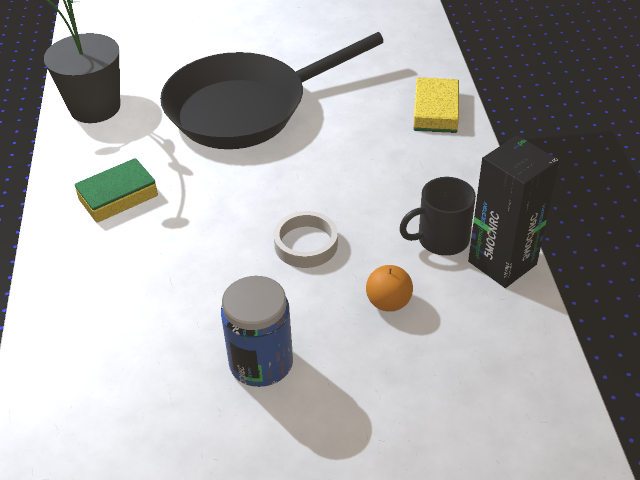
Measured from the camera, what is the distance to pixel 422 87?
5.023ft

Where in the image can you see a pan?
[243,95]

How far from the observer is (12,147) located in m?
2.49

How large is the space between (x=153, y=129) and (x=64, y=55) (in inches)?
7.34

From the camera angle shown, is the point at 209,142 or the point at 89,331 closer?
the point at 89,331

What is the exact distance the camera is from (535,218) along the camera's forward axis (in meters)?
1.19

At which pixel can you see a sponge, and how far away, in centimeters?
(116,190), 136.1 centimeters

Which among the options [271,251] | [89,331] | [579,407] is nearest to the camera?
[579,407]

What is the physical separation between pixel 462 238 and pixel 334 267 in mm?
187

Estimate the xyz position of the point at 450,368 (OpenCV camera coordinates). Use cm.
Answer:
(16.8, 16.5, 115.3)

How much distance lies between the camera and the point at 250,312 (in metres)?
1.06

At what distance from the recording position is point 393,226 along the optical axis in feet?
4.39

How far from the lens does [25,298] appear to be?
125.5 centimetres

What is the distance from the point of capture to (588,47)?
2.77 m

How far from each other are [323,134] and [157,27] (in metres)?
0.47

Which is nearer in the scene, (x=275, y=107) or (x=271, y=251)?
(x=271, y=251)

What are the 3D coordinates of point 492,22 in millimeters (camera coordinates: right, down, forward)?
(554, -699, 2885)

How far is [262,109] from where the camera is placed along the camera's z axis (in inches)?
60.72

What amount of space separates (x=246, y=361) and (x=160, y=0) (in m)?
0.98
